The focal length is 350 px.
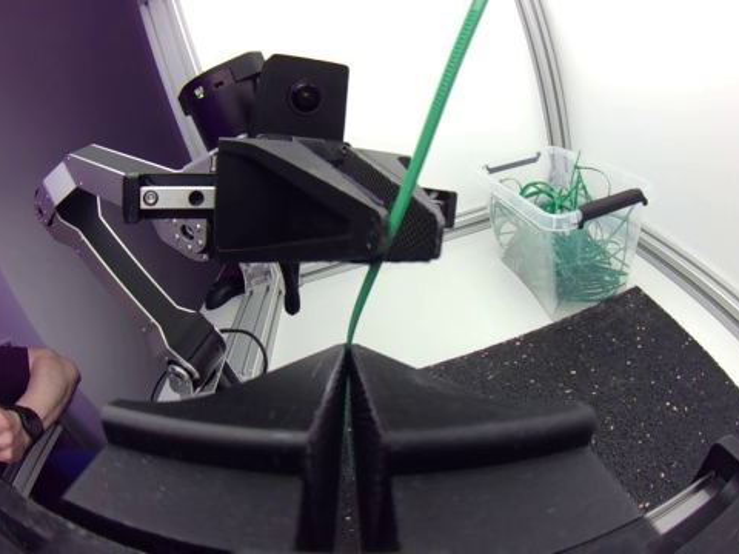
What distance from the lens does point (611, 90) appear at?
454 millimetres

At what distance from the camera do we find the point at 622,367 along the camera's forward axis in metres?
0.326

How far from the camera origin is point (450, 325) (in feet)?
1.691

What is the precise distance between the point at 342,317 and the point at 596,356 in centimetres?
41.5

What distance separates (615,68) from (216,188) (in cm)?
66.1

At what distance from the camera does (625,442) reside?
0.824 feet

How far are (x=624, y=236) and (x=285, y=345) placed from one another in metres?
0.556

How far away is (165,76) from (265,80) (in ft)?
1.915

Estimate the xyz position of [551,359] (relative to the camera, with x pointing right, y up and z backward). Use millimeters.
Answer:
(224, -103, -381)

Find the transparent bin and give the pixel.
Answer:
[508, 231]

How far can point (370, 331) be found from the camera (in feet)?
1.826

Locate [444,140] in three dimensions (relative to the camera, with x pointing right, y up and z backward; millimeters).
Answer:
(158, 281, -679)

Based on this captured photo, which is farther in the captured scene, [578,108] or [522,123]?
[522,123]

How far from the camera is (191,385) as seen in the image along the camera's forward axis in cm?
35.8

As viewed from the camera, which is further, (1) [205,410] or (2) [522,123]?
(2) [522,123]

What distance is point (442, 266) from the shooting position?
0.657 m

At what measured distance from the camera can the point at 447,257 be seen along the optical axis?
685mm

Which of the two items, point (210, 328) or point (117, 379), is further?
point (117, 379)
